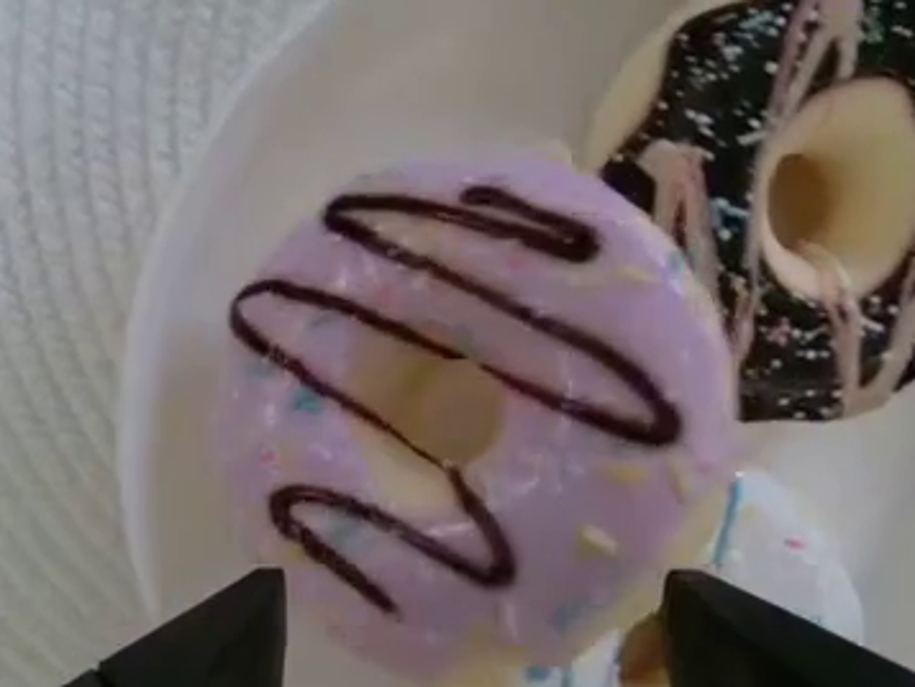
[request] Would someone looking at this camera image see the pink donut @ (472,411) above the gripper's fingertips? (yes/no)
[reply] Yes.
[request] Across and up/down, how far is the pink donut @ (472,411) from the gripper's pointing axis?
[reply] Right by 0.2 inches, up by 0.8 inches.
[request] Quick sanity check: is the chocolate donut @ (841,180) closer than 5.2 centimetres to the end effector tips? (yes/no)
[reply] no
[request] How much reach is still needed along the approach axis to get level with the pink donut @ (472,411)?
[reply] 0.7 inches.
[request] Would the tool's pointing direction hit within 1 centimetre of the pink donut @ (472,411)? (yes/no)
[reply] no
